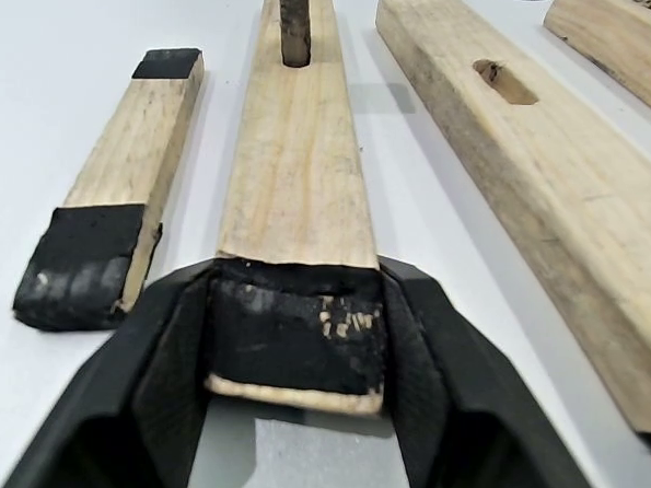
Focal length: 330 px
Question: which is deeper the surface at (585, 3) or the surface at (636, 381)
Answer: The surface at (585, 3).

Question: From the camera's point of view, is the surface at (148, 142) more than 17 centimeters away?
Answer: No.

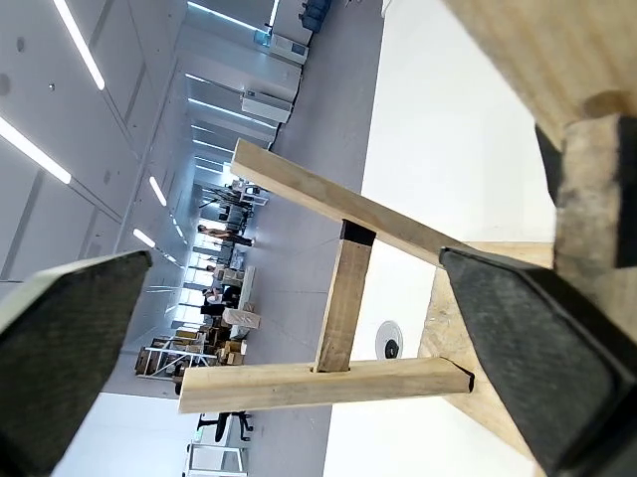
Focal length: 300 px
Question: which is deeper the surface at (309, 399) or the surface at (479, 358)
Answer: The surface at (309, 399).

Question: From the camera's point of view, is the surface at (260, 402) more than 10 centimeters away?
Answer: Yes.

